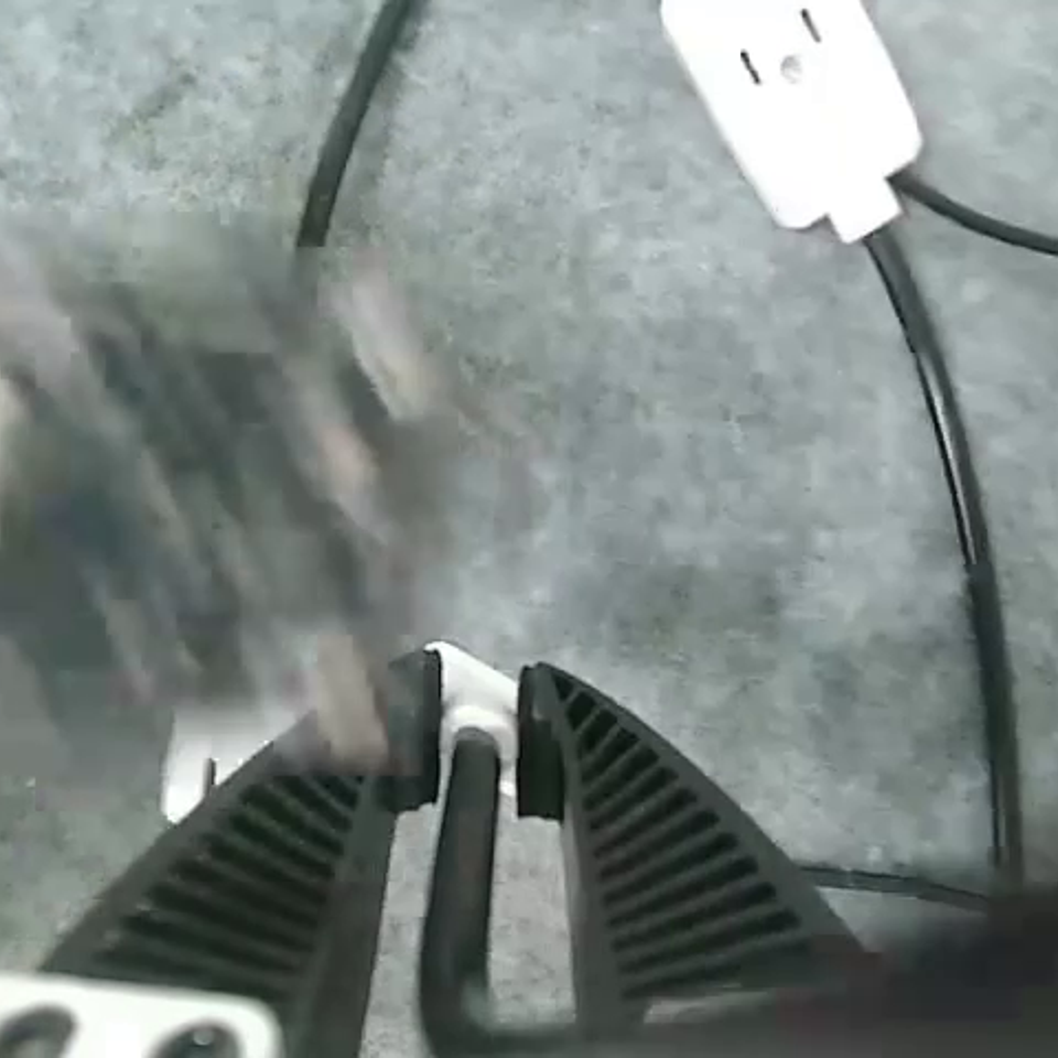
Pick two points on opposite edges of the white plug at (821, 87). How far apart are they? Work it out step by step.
Actual size ≈ 3.5 cm
Opposite edges: (725, 139), (887, 53)
Size in the image = √((887 − 725)² + (139 − 53)²) = 183 px
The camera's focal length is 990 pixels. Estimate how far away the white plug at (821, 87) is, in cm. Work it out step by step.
Depth = focal length × actual size ÷ size in the image = 990 × 3.5 ÷ 183 = 18.9 cm
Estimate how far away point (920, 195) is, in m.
0.203
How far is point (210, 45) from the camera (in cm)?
20.0
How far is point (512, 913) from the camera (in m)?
0.197
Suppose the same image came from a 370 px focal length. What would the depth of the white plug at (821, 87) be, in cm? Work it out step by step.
Depth = focal length × actual size ÷ size in the image = 370 × 3.5 ÷ 183 = 7.1 cm
